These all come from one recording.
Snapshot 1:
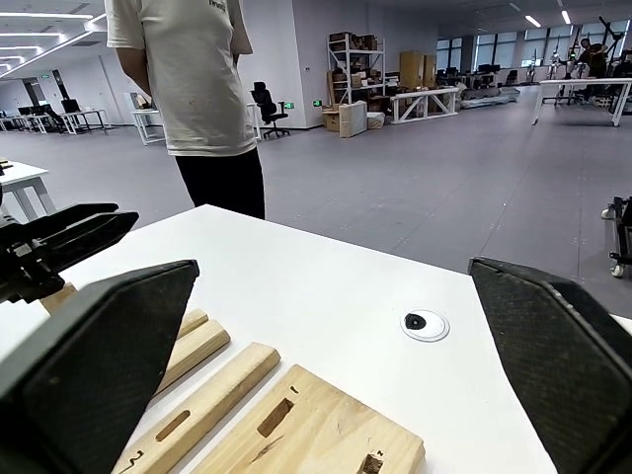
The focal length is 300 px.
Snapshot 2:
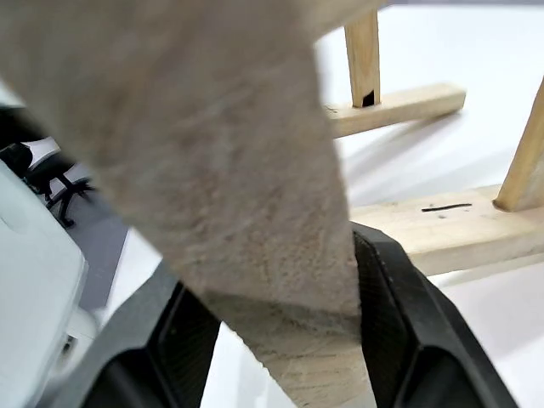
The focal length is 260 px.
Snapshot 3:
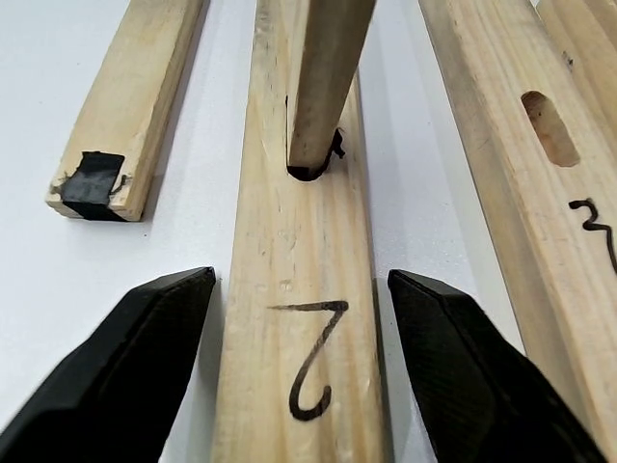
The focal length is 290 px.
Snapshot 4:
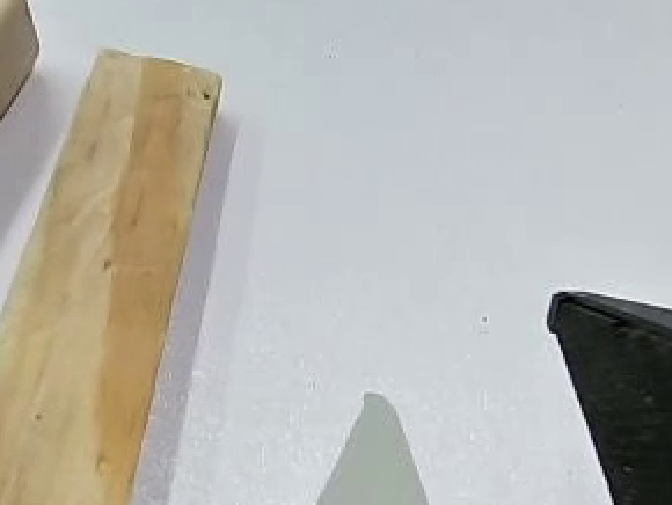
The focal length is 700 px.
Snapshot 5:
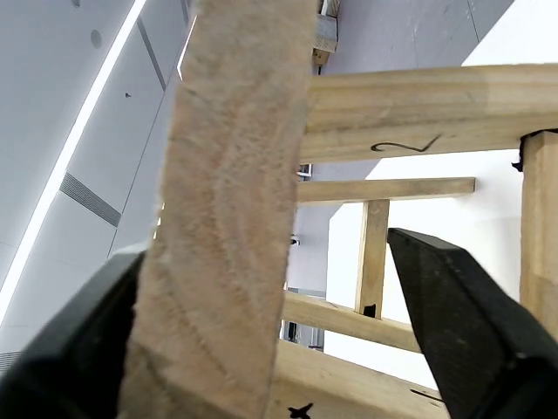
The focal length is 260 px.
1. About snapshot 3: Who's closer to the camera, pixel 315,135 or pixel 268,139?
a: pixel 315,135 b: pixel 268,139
a
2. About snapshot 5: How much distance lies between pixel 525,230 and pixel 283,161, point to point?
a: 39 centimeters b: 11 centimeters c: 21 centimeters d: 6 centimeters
b
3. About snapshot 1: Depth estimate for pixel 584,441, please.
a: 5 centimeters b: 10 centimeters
a
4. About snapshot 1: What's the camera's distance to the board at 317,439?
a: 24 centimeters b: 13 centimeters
a
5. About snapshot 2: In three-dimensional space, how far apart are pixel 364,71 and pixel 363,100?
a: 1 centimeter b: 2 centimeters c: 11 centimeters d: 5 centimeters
b
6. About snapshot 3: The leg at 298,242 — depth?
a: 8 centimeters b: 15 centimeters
a
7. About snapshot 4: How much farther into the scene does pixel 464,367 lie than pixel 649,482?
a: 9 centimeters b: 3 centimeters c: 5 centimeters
c
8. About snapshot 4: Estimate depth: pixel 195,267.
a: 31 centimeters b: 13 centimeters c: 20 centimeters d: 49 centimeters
b
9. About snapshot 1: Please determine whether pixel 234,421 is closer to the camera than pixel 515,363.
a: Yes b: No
b
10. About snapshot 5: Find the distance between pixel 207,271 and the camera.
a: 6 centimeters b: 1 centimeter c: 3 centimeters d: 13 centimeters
a
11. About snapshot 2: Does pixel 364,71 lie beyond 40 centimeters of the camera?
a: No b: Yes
a
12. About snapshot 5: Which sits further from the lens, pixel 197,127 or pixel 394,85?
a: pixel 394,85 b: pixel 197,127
a
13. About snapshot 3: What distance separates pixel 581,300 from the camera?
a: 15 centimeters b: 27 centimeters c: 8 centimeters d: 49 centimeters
c
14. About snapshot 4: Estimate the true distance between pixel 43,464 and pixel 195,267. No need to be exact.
5 centimeters
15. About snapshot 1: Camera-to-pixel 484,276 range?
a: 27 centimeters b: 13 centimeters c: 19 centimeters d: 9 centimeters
d
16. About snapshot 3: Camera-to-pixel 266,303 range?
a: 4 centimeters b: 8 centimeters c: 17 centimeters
b
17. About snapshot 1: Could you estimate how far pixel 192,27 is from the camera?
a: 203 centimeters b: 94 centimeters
b
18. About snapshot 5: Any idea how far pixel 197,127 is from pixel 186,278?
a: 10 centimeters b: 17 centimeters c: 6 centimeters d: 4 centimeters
d
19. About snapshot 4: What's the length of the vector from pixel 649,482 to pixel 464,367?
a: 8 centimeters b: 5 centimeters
b
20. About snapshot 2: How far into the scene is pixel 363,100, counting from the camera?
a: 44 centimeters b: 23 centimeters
b
